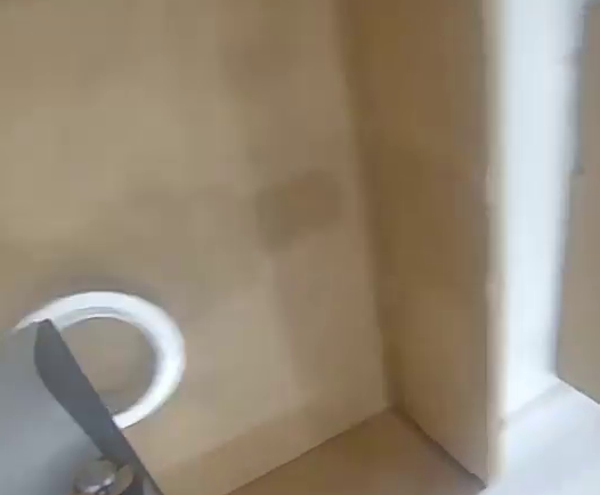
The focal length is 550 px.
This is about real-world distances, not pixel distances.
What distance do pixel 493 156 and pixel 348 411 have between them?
13.9 cm

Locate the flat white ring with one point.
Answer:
(169,349)

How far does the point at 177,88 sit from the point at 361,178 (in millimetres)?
69

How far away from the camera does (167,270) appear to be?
0.627 ft

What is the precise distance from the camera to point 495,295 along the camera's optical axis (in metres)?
0.17

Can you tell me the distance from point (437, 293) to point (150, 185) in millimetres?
101

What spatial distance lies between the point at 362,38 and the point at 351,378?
13.4cm

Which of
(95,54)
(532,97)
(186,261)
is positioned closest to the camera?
(95,54)

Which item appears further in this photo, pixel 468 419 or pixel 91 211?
pixel 468 419

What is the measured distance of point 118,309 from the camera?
6.79 inches

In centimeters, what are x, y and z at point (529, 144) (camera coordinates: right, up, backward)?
(10.5, 4.9, -24.4)

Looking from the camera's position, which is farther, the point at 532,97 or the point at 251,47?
the point at 532,97

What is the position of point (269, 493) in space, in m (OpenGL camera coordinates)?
(-0.014, -0.102, -0.223)

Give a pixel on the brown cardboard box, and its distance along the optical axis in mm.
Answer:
(435, 181), 174 mm

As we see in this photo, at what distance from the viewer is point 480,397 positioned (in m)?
0.19

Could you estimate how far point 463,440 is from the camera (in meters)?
0.21

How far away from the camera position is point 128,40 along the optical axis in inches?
6.66

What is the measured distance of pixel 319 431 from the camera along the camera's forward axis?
0.24m

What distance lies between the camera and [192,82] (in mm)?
178
